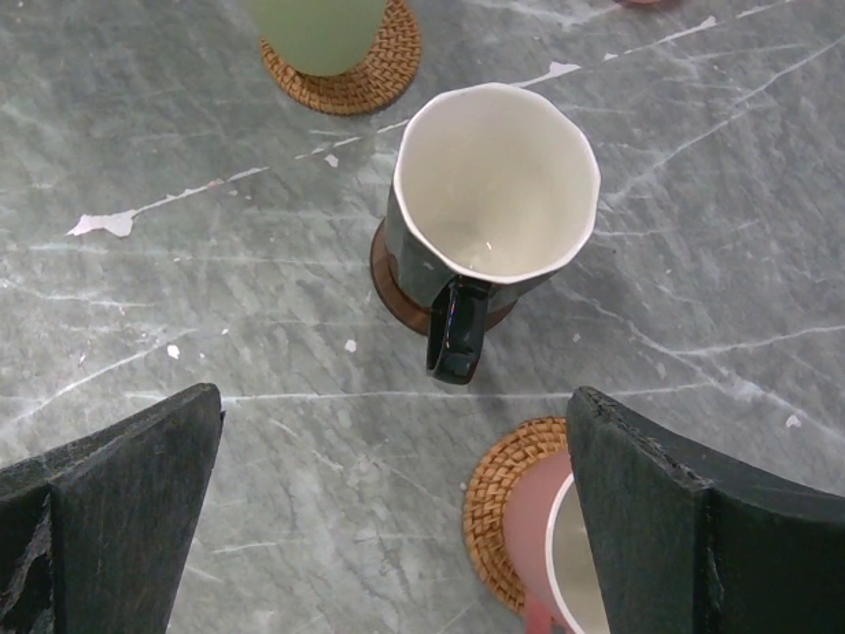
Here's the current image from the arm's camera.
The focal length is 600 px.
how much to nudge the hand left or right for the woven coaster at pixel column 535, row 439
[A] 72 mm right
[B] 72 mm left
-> A
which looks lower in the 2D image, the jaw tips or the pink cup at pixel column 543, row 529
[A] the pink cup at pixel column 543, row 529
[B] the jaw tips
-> A
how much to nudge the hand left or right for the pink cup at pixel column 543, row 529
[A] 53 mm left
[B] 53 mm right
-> B
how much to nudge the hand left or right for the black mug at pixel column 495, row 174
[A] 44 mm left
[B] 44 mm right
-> B
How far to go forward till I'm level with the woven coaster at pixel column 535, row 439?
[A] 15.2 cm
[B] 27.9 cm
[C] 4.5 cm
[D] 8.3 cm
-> D
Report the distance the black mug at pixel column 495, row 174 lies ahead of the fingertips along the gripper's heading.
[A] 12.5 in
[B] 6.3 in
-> B
